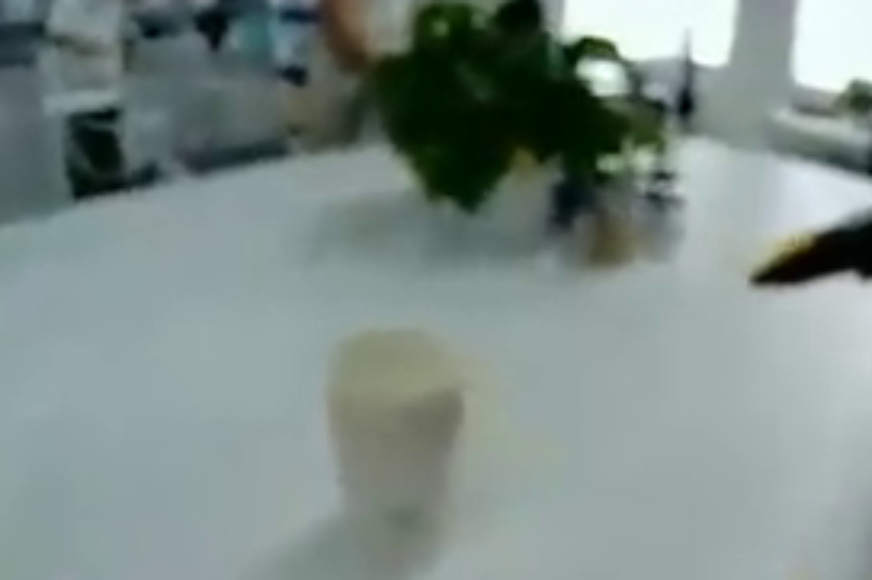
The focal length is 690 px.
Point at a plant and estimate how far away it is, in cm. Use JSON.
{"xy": [488, 97], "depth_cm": 71.6}
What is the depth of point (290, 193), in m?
1.083
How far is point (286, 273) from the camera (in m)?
0.758
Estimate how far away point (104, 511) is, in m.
0.376
